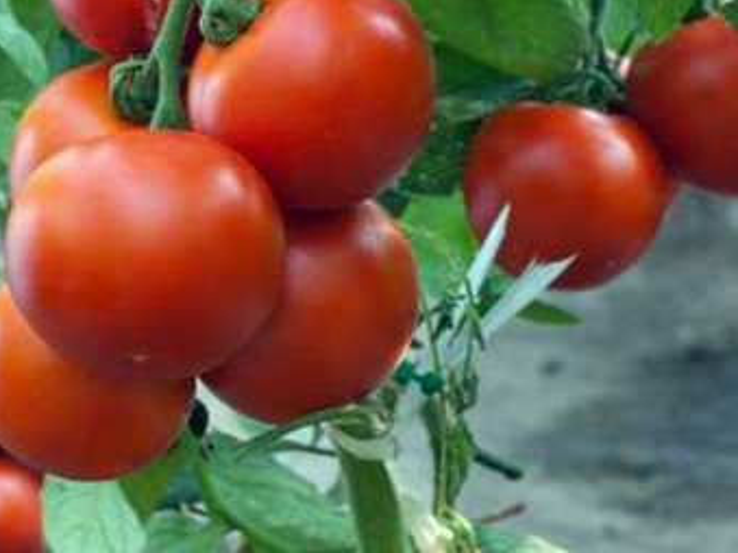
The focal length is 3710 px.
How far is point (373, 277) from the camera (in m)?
1.021
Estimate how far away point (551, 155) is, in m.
1.166
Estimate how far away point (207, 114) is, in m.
0.996
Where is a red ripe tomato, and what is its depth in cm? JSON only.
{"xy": [146, 253], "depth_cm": 97.1}
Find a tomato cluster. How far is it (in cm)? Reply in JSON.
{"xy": [201, 199], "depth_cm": 96.5}
